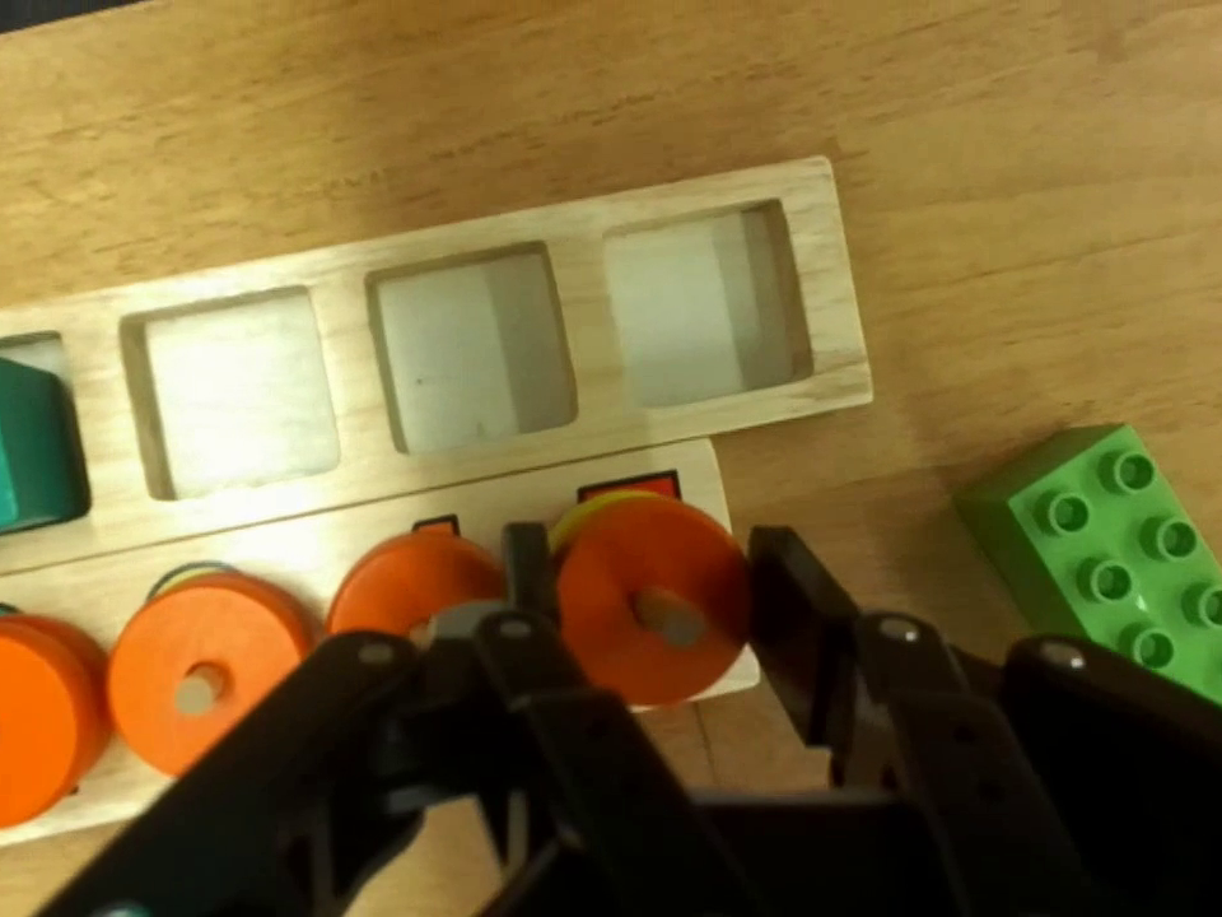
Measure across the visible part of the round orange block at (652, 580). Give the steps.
Actual size ≈ 3.7 cm
Edges: (646, 493), (661, 704)
Size in pixels = √((661 - 646)² + (704 - 493)²) = 212 px
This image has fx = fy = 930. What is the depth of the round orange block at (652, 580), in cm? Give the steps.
Distance = focal length × actual size / size in pixels = 930 × 3.7 / 212 = 16.2 cm
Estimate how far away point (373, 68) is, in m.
0.206
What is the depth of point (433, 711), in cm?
11.7
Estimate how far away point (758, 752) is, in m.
0.204
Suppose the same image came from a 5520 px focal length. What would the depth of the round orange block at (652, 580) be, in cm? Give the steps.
Distance = focal length × actual size / size in pixels = 5520 × 3.7 / 212 = 96.3 cm
